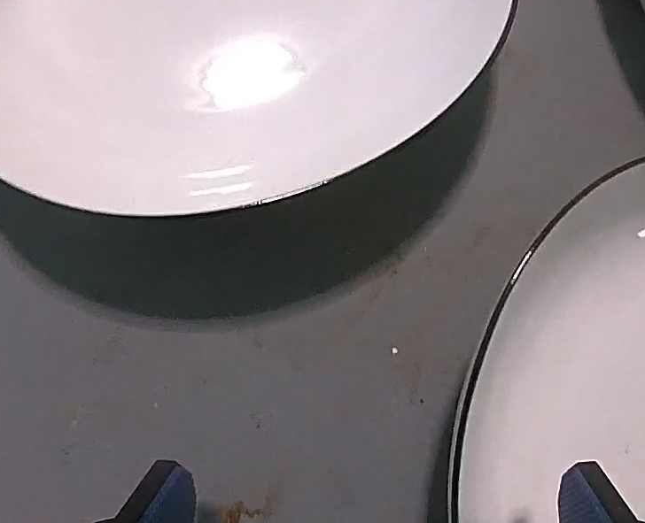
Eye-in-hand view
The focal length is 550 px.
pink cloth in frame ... NO.
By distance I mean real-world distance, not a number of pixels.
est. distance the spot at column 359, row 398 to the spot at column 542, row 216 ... 4 inches.
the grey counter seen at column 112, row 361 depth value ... 6 inches.
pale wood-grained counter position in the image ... Not found.
